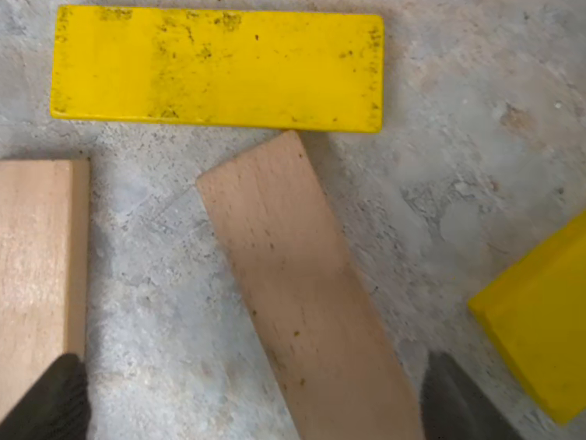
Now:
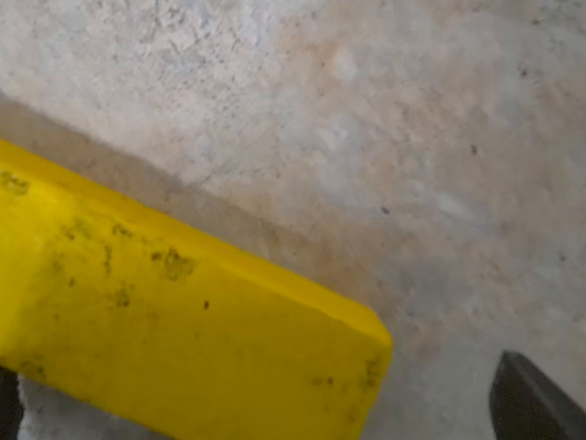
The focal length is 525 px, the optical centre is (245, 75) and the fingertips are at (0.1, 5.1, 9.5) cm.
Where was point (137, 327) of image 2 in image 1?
[221, 66]
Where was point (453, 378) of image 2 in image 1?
[449, 104]
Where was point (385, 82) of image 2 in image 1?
out of view
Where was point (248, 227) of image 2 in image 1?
[296, 0]
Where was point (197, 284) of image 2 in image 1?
[246, 27]
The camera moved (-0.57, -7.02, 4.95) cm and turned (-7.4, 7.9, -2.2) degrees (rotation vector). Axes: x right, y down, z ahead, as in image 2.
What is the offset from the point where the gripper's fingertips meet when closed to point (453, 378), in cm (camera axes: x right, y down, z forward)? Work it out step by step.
Match in image 1: (449, 104)
Lens distortion: small
With the camera's turn undone = (449, 104) rotated by (7.4, -7.9, 2.2) degrees = (370, 42)
Parallax in y = 42 - 378 = -336 px
Pixels from centre = 42 - 75 = -33 px
Depth = (focal length * move down - pixels from centre * move ahead) / parallax = (525 * (-7.02) - (-33) * 4.95) / (-336) = (-3685.5 - (-163.35)) / (-336) = -3522.15 / (-336) = 10.5 cm
Right of the camera ≈ 4.2 cm
Down from the camera ≈ 5.6 cm
From the fingertips = (right, down, depth) - fingertips = (4.2, 5.6, 10.5) - (0.1, 5.1, 9.5) = (4.1, 0.5, 1.0) cm
Between the fingers? maybe
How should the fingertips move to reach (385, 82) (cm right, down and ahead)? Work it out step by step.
Match in image 1: out of view, so can't triangulate
Estimated depth ≈ 10.9 cm
Right of the camera = (x - centre x) * depth / focal length = (385 - 245) * 10.9 / 525 = 2.9 cm
Down from the camera = (y - centre y) * depth / focal length = (82 - 75) * 10.9 / 525 = 0.1 cm
From the fingertips = (right, down, depth) - fingertips = (2.9, 0.1, 10.9) - (0.1, 5.1, 9.5) = (2.8, -5.0, 1.4) cm
Between the fingers? no
